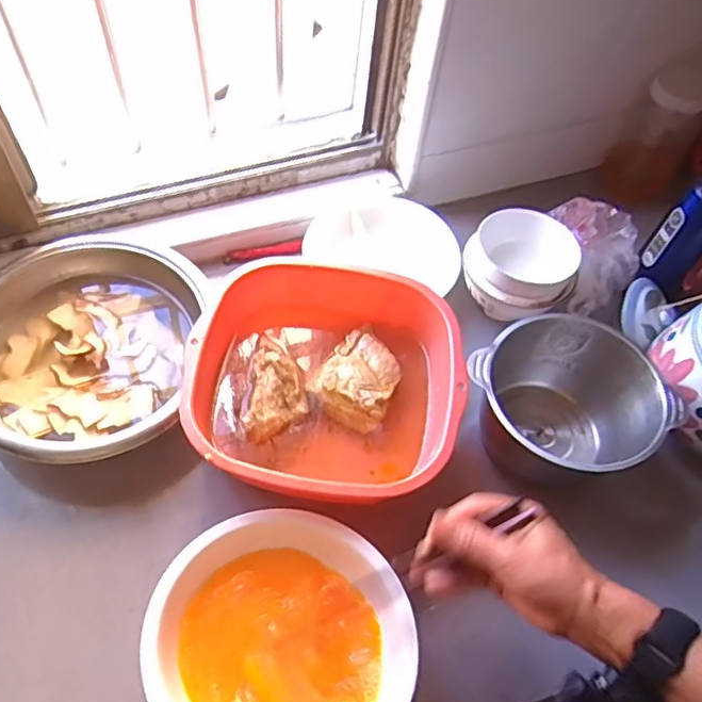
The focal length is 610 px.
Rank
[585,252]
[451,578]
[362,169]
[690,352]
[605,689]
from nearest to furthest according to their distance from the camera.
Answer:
[605,689] < [451,578] < [690,352] < [585,252] < [362,169]

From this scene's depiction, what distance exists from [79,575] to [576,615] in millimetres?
440

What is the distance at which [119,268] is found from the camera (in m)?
0.716

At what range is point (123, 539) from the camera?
572mm

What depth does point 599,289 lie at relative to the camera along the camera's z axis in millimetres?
791

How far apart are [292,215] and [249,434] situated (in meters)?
0.328

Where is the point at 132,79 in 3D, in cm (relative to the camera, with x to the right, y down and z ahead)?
(-26.9, -32.9, 75.9)

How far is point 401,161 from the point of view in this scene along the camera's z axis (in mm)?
819

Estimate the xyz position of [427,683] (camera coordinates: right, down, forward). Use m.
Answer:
(0.069, 0.303, 0.532)

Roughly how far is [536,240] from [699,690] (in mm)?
508

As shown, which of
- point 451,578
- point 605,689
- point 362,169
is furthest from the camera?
point 362,169

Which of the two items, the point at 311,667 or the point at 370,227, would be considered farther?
the point at 370,227

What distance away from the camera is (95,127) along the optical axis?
786 mm

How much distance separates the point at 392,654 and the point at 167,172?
691 millimetres

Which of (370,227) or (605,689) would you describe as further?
(370,227)

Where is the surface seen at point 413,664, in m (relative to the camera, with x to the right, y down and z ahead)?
(0.051, 0.257, 0.480)

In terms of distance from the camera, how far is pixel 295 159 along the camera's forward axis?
0.796m

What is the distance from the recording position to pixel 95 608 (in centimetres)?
53.5

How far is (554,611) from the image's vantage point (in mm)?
436

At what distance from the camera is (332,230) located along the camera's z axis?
780 mm

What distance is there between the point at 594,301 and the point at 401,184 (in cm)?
28.7

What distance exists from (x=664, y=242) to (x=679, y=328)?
0.122 m

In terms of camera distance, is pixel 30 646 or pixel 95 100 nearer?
pixel 30 646
